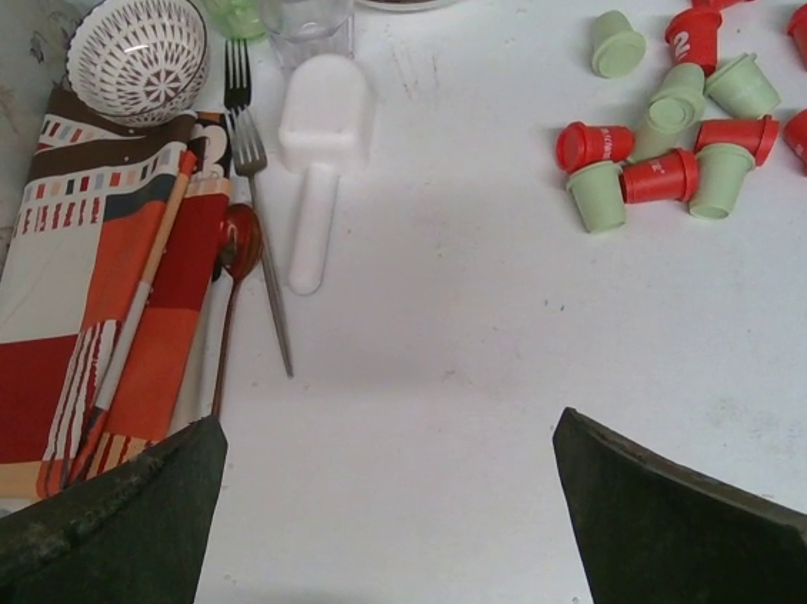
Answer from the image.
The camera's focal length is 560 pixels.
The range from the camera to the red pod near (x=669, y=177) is 37.2 cm.
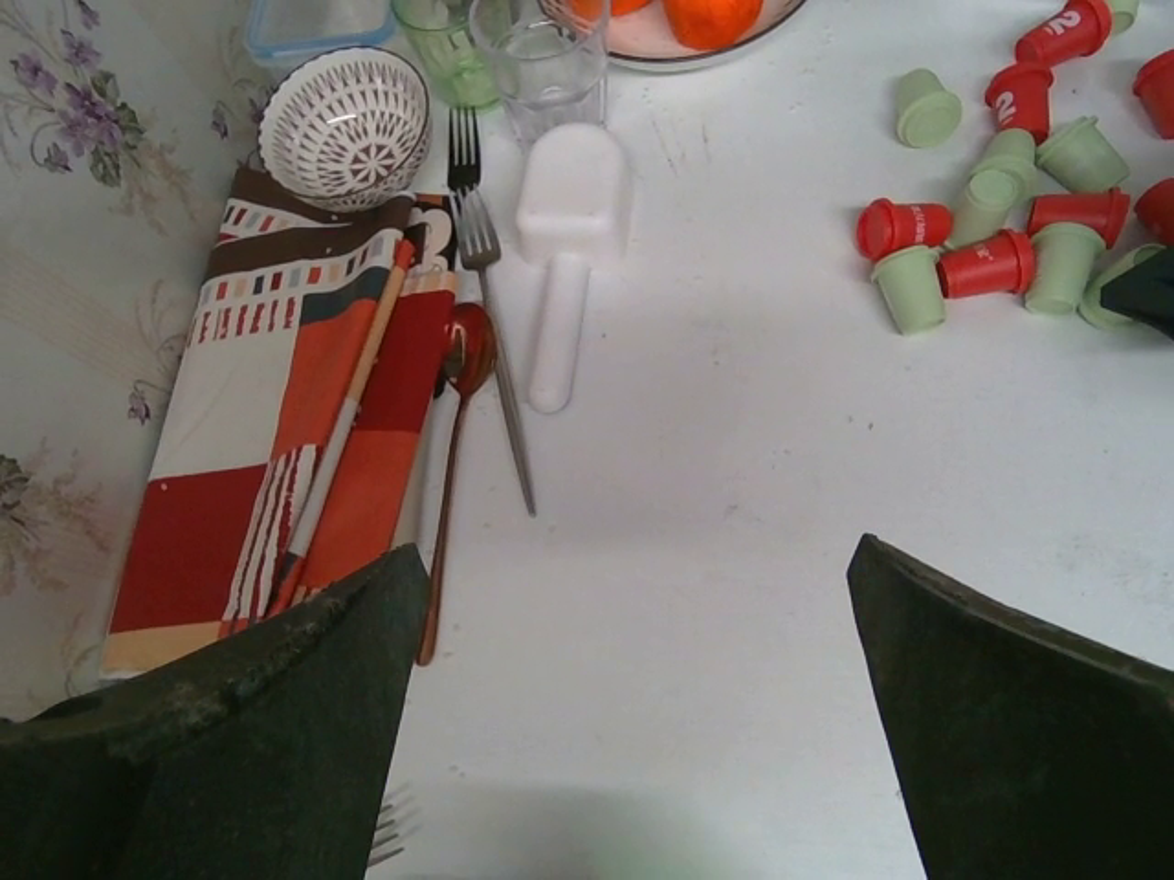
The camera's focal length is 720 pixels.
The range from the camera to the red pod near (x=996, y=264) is 38.8 cm.
